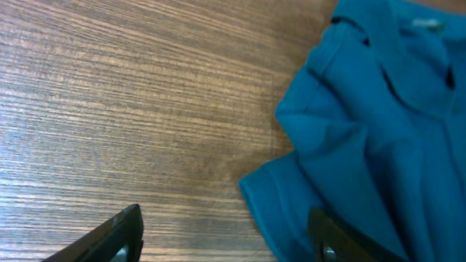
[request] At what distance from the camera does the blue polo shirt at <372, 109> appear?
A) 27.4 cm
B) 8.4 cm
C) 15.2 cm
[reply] C)
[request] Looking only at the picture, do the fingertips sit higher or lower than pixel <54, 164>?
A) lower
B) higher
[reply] A)
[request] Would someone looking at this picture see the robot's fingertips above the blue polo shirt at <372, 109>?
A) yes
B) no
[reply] B)
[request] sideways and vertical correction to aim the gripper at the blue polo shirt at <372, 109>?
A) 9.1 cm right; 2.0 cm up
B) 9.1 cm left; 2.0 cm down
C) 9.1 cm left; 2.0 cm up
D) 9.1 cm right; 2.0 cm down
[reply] A)
